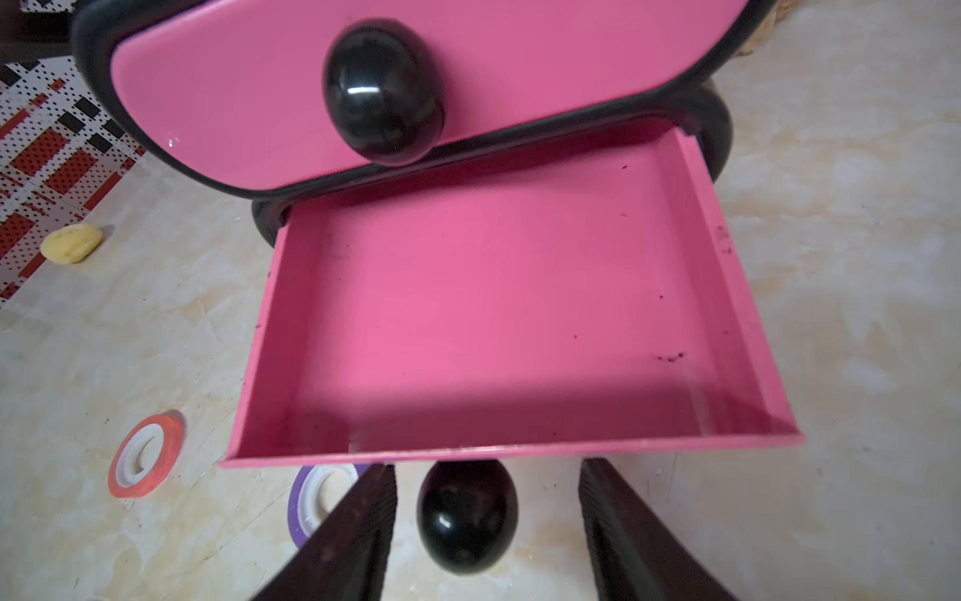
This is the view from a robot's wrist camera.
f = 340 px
Question: In the wrist camera's image, what's the vertical gap between the open drawer @ 728,292 and the gripper's pointing direction? Roughly is fine.
Answer: Up 0.05 m.

Question: Side of the open drawer @ 728,292 with respect to the end effector: left or right?
Answer: Right.

